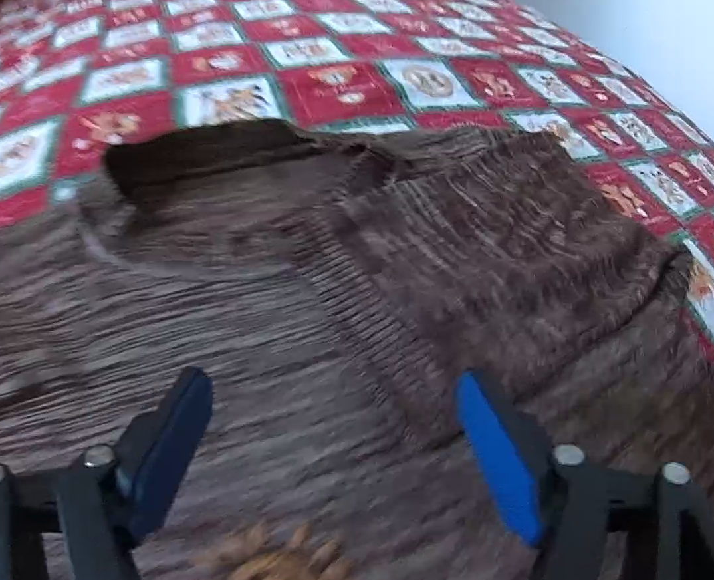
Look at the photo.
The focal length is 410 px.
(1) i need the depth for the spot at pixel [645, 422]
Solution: about 15.4 cm
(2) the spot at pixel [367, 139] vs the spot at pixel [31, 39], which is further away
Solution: the spot at pixel [31, 39]
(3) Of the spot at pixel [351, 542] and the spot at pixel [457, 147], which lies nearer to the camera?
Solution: the spot at pixel [351, 542]
